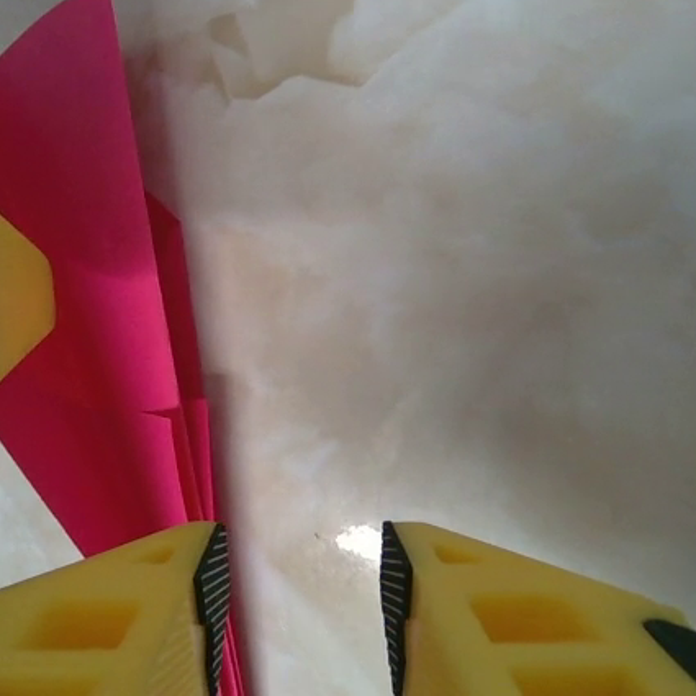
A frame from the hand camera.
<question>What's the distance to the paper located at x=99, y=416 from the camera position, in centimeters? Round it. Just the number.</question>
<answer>16</answer>
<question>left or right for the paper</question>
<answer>left</answer>
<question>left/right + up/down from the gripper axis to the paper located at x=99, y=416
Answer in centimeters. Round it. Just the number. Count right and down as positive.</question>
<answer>(-5, 2)</answer>
